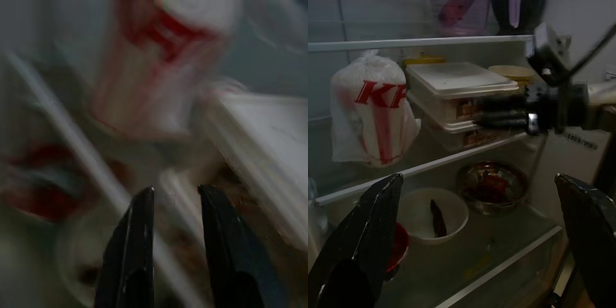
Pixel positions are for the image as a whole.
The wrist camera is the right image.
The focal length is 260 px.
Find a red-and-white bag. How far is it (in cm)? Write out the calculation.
Pixel: (373, 109)
Opposite edges: (330, 110), (410, 107)
Apparent span = √((410 - 330)² + (110 - 107)²) = 80 px
Actual span ≈ 10.7 cm
Depth = focal length · actual span / apparent span = 260 · 10.7 / 80 = 34.8 cm
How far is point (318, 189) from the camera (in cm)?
35.4
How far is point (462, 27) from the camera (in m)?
0.415
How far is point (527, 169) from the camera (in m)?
0.651
